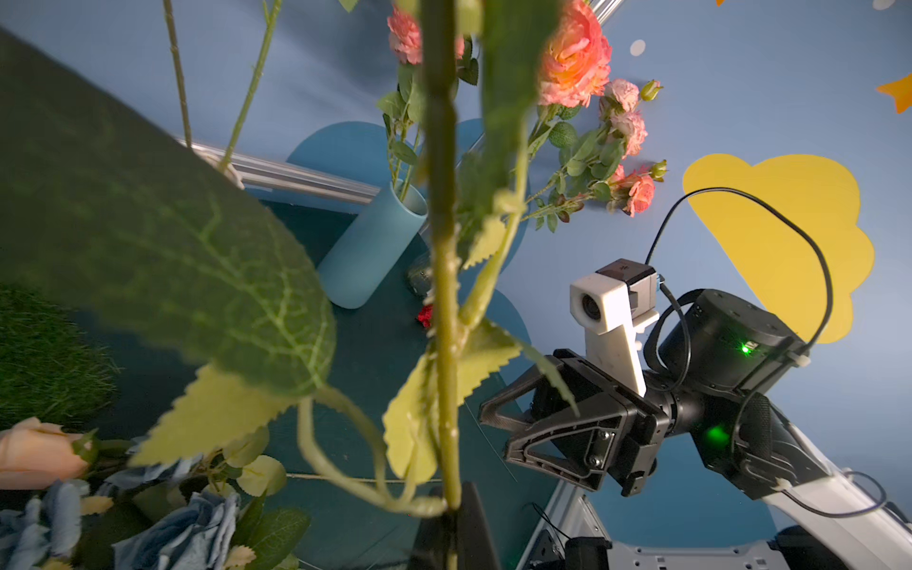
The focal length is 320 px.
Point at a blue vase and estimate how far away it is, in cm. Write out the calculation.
Position in the image: (375, 240)
Endpoints: (349, 226), (395, 262)
Apparent size = sqrt((395 - 349)^2 + (262 - 226)^2) = 58 px
Physical size ≈ 8.4 cm
Depth = focal length * physical size / apparent size = 320 * 8.4 / 58 = 46.3 cm
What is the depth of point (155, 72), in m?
0.35
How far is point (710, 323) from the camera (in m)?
0.24
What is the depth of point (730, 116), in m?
0.54
